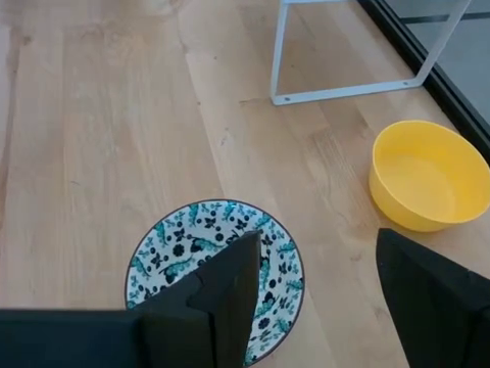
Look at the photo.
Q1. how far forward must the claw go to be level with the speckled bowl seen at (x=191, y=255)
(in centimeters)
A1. 13.7 centimeters

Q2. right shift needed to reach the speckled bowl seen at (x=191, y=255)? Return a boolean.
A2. False

